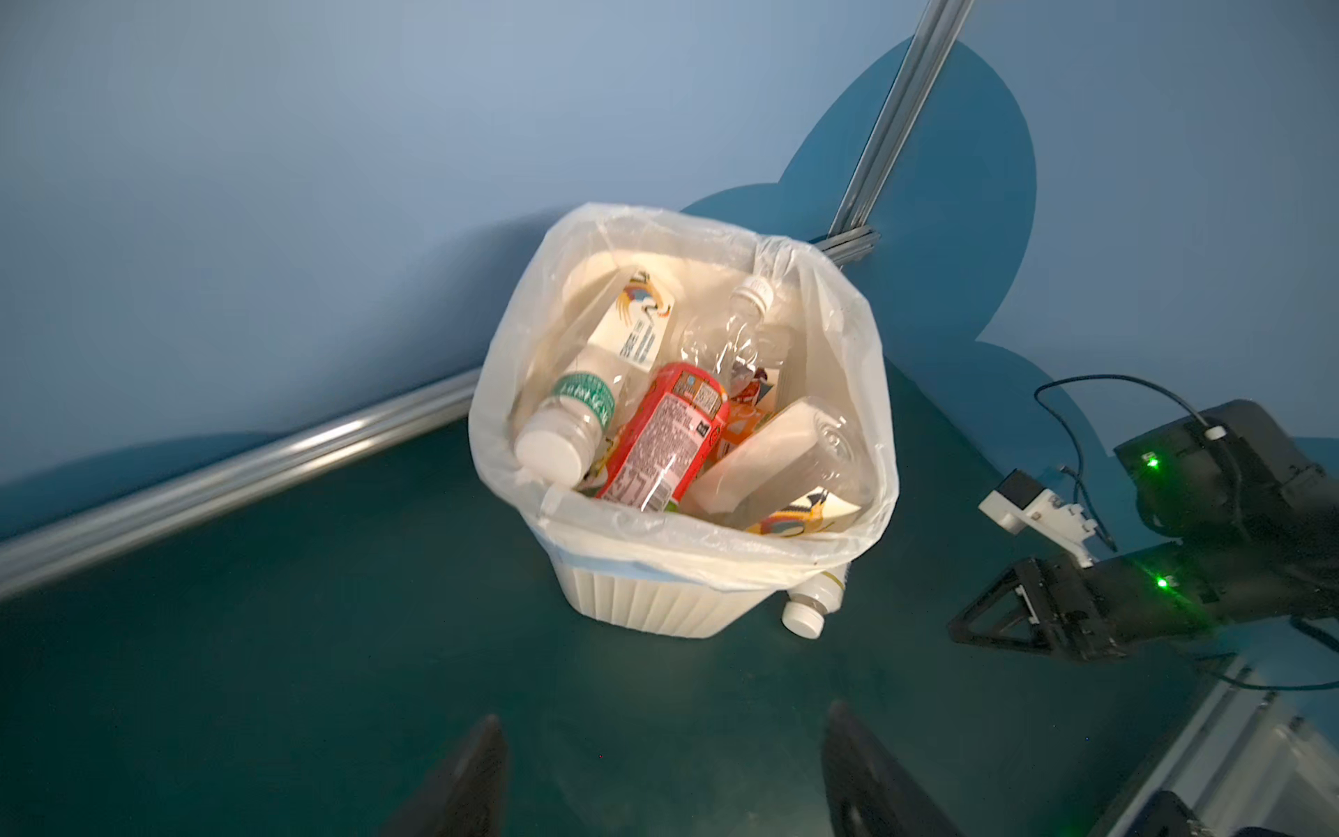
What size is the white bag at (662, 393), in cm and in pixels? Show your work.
Real span ≈ 24.8 cm
Edges: (488, 353), (893, 446)
Apparent span = √((893 − 488)² + (446 − 353)²) = 416 px
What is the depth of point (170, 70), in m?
0.27
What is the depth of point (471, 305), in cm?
50.2
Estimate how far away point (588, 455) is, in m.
0.26
